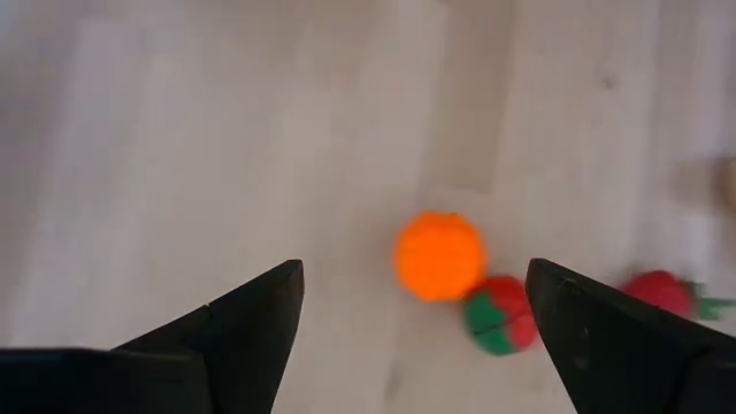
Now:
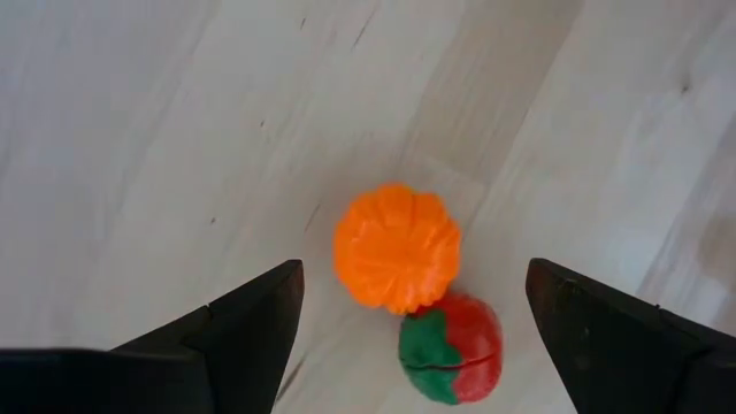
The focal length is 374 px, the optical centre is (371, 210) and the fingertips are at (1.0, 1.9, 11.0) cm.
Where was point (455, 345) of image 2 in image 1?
[504, 308]
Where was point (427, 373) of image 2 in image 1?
[489, 333]
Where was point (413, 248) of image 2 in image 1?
[450, 253]
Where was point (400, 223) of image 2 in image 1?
[436, 238]
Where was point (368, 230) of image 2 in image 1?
[415, 248]
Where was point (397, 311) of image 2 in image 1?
[454, 296]
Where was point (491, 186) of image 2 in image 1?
[491, 194]
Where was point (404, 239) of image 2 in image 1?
[442, 249]
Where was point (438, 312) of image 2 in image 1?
[485, 289]
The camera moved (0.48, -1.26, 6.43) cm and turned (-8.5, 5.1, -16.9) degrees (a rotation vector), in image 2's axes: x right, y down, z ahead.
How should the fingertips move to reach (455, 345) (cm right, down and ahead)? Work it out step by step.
In image 1: (504, 308)
Lens distortion: small
With the camera's turn undone = (504, 308) rotated by (8.5, -5.1, 16.9) degrees = (440, 277)
Parallax in y = 277 - 345 = -68 px
Pixels from centre = 277 - 210 = 67 px
Depth = (focal length * move down - pixels from centre * move ahead) / parallax = (374 * (-1.26) - 67 * 6.43) / (-68) = (-471.24 - 430.81) / (-68) = -902.05 / (-68) = 13.3 cm
Right of the camera = (x - centre x) * depth / focal length = (455 - 371) * 13.3 / 374 = 3.0 cm
Down from the camera = (y - centre y) * depth / focal length = (345 - 210) * 13.3 / 374 = 4.8 cm
Offset = (right, down, depth) - fingertips = (3.0, 4.8, 13.3) - (1.0, 1.9, 11.0) = (2.0, 2.9, 2.3) cm
Is that point where the fingertips would close? no
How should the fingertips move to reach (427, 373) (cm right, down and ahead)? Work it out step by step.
In image 1: (489, 333)
Lens distortion: small
With the camera's turn undone = (489, 333) rotated by (8.5, -5.1, 16.9) degrees = (419, 295)
Parallax in y = 295 - 373 = -78 px
Pixels from centre = 295 - 210 = 85 px
Depth = (focal length * move down - pixels from centre * move ahead) / parallax = (374 * (-1.26) - 85 * 6.43) / (-78) = (-471.24 - 546.55) / (-78) = -1017.79 / (-78) = 13.0 cm
Right of the camera = (x - centre x) * depth / focal length = (427 - 371) * 13.0 / 374 = 1.9 cm
Down from the camera = (y - centre y) * depth / focal length = (373 - 210) * 13.0 / 374 = 5.7 cm
Offset = (right, down, depth) - fingertips = (1.9, 5.7, 13.0) - (1.0, 1.9, 11.0) = (0.9, 3.8, 2.0) cm
Is that point where the fingertips would close? no
